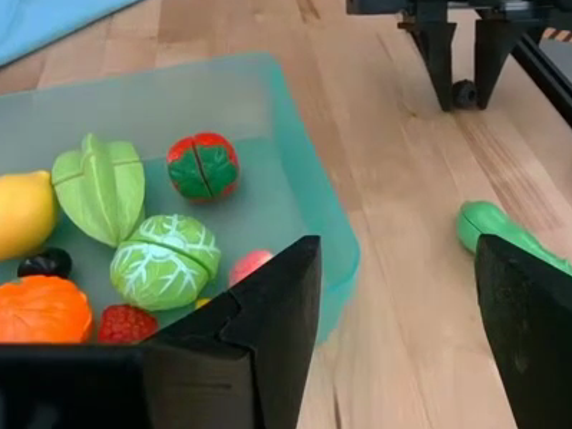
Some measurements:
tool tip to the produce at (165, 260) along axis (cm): 10.3
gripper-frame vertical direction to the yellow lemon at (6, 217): down
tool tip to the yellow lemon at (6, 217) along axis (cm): 13.1
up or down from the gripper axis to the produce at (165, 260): down
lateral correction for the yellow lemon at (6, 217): left
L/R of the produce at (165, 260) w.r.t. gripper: left
